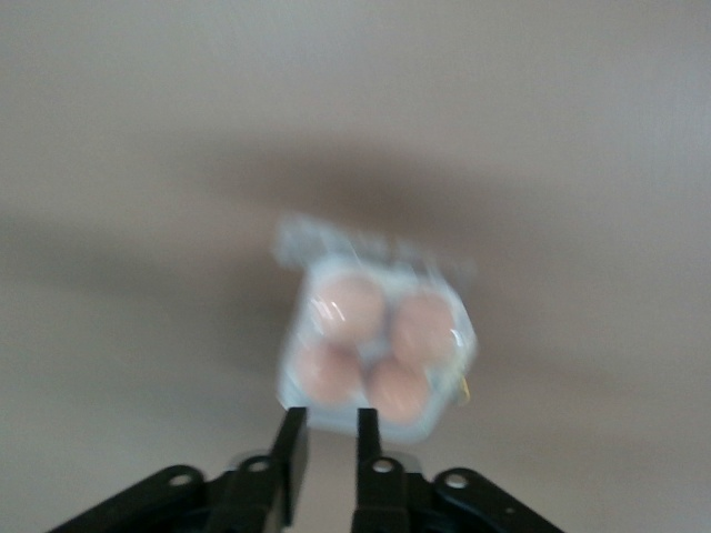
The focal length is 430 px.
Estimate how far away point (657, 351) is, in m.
0.359
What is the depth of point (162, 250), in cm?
27.3
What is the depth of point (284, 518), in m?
0.128
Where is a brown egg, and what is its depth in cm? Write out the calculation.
Pixel: (398, 389)
Edges: (369, 382), (426, 402)
Apparent size = √((426 - 369)² + (402 - 382)²) = 60 px
Physical size ≈ 3.8 cm
Depth = focal length × physical size / apparent size = 430 × 3.8 / 60 = 27.2 cm
